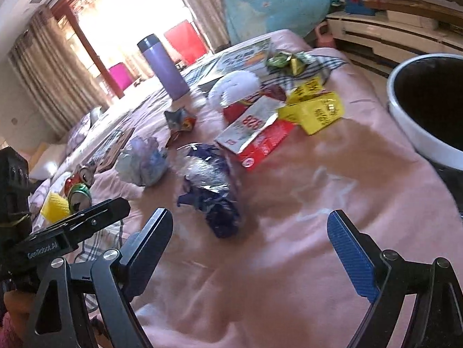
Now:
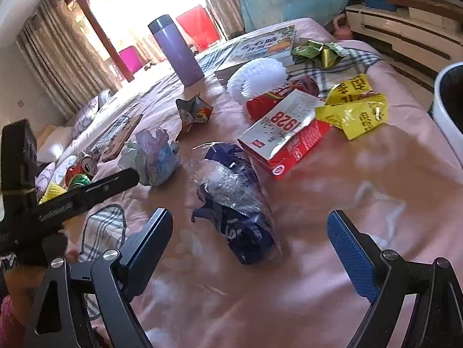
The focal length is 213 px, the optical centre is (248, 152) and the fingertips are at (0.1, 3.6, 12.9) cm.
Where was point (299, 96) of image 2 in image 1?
[265, 101]
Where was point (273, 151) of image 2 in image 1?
[241, 147]
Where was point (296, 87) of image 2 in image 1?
[265, 94]
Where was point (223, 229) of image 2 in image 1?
[202, 211]
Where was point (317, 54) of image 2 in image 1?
[286, 63]
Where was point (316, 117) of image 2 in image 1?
[278, 117]
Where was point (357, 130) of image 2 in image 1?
[315, 125]
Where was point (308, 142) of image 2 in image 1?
[274, 138]
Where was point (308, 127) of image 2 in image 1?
[272, 125]
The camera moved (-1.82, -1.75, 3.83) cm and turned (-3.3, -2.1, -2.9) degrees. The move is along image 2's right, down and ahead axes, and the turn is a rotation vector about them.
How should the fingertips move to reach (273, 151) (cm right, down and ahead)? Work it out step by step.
Same point in image 1: (241, 147)
Lens distortion: small
Without the rotation = (241, 147) rotated by (3.3, 2.1, 2.9) degrees = (249, 135)
Parallax in x = 249 - 273 = -24 px
Pixels from centre = 249 - 248 = 1 px
Depth = (focal length * move right - pixels from centre * move ahead) / parallax = (213 * (-1.82) - 1 * 3.83) / (-24) = (-387.66 - 3.83) / (-24) = -391.49 / (-24) = 16.3 cm
Right of the camera = (x - centre x) * depth / focal length = (273 - 248) * 16.3 / 213 = 1.9 cm
Down from the camera = (y - centre y) * depth / focal length = (151 - 152) * 16.3 / 213 = -0.1 cm
Offset = (right, down, depth) - fingertips = (1.9, -0.1, 16.3) - (0.1, 3.6, 12.9) = (1.8, -3.7, 3.4) cm
Between the fingers? no
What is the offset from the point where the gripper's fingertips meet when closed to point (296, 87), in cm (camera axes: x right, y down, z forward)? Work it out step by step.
Same point in image 1: (265, 94)
Lens distortion: too large to triangulate
Depth ~ 22.3 cm
Right of the camera ~ 5.4 cm
Down from the camera ~ -7.2 cm
Offset = (right, down, depth) - fingertips = (5.4, -7.2, 22.3) - (0.1, 3.6, 12.9) = (5.3, -10.8, 9.4) cm
Between the fingers? no
